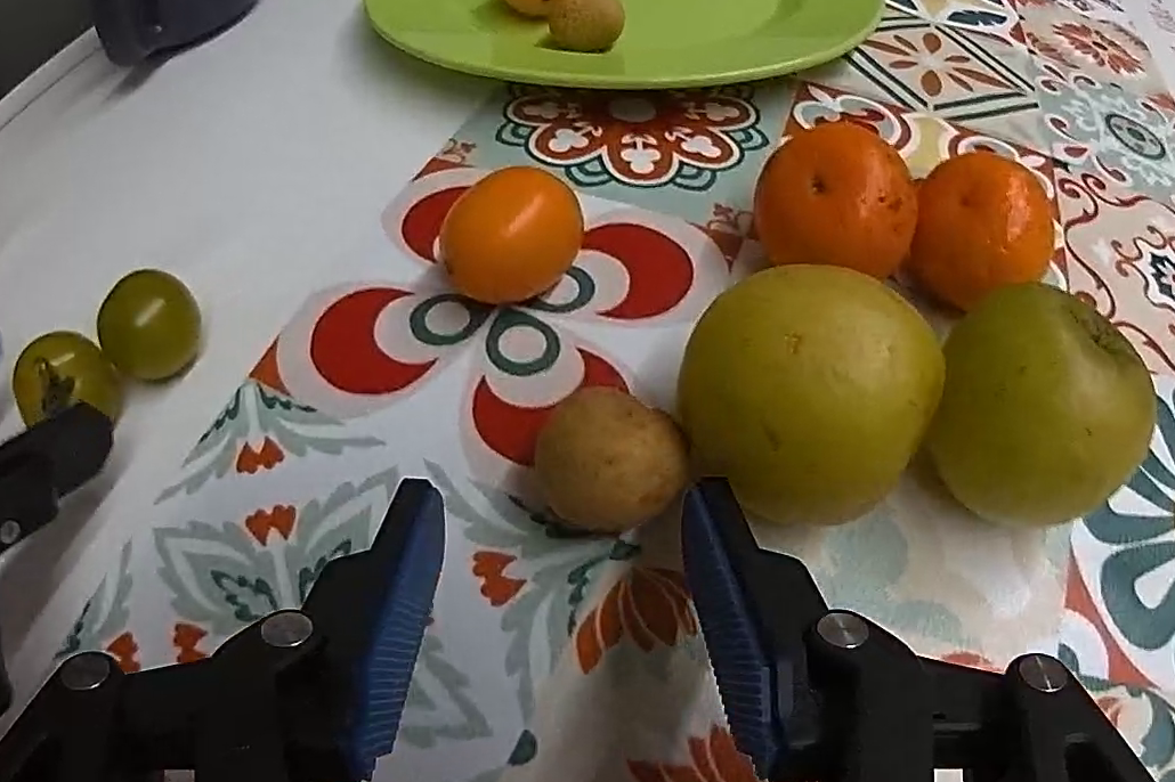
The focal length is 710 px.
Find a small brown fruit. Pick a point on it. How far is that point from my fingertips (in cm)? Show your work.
Where the fingertips would meet: pixel (568, 501), depth ≈ 12.9 cm
Small brown fruit: pixel (610, 456), depth ≈ 12.1 cm
Forward = object depth - fingertip depth = 12.1 - 12.9 = -0.8 cm
Right of the fingertips ≈ 0.7 cm
Down from the fingertips ≈ -1.0 cm
Total distance = sqrt(forward^2 + right^2 + down^2) = sqrt((-0.8)^2 + 0.7^2 + (-1.0)^2) = 1.5 cm
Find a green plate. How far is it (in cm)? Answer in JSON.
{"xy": [780, 24], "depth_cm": 24.5}
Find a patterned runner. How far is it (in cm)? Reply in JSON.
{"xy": [1123, 252], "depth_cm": 17.7}
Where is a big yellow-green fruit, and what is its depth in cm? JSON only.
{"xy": [808, 394], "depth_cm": 10.3}
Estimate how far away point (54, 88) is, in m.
0.295
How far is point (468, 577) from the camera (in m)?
0.131
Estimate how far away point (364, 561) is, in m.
0.090
